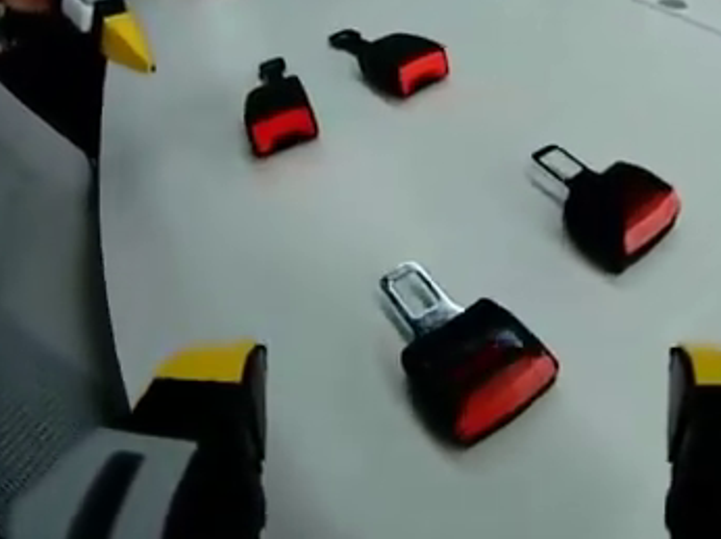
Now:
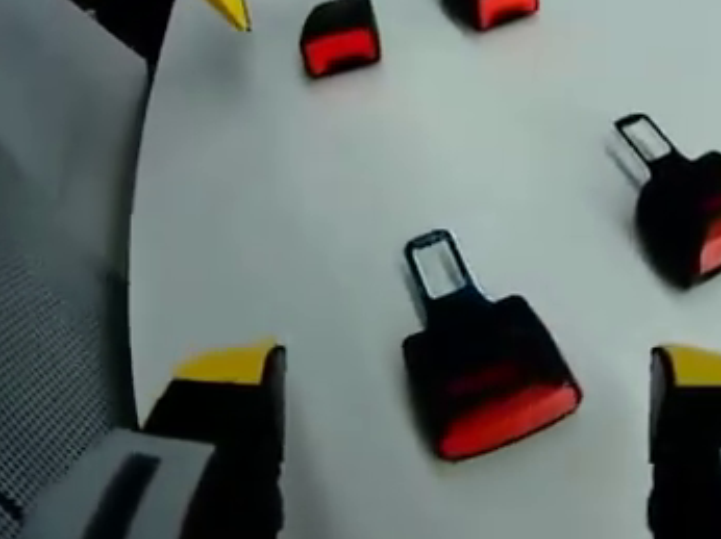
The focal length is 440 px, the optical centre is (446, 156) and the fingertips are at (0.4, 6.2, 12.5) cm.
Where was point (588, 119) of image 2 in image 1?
[508, 155]
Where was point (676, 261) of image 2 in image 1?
[605, 251]
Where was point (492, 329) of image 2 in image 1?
[474, 327]
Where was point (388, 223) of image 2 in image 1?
[354, 266]
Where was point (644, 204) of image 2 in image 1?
[569, 214]
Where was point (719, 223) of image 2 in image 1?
[635, 214]
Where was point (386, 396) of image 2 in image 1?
[392, 405]
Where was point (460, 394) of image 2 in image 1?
[463, 379]
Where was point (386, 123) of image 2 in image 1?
[334, 187]
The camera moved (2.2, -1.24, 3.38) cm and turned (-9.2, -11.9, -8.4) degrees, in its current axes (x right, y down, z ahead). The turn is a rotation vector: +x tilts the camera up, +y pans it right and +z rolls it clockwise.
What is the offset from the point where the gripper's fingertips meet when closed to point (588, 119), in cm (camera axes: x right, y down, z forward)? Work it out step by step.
Match in image 1: (508, 155)
Lens distortion: too large to triangulate
Estimated depth ≈ 22.2 cm
Right of the camera ≈ 7.5 cm
Down from the camera ≈ -2.0 cm
Offset = (right, down, depth) - fingertips = (7.5, -2.0, 22.2) - (0.4, 6.2, 12.5) = (7.1, -8.2, 9.7) cm
If I closed now, would that point be between the fingertips? no
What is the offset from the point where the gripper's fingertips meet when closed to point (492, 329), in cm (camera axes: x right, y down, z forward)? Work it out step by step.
Match in image 1: (474, 327)
Lens distortion: small
Without the rotation = (474, 327) rotated by (9.2, 11.9, 8.4) degrees = (544, 262)
Shift in y = 262 - 329 = -67 px
Pixels from centre = 262 - 156 = 106 px
Depth = (focal length × move down - pixels from centre × move ahead) / shift = (440 × (-1.24) - 106 × 3.38) / (-67) = (-545.6 - 358.28) / (-67) = -903.88 / (-67) = 13.5 cm
Right of the camera ≈ 1.5 cm
Down from the camera ≈ 5.6 cm
Offset = (right, down, depth) - fingertips = (1.5, 5.6, 13.5) - (0.4, 6.2, 12.5) = (1.1, -0.6, 1.0) cm
If I closed now, would that point be between the fingertips? maybe
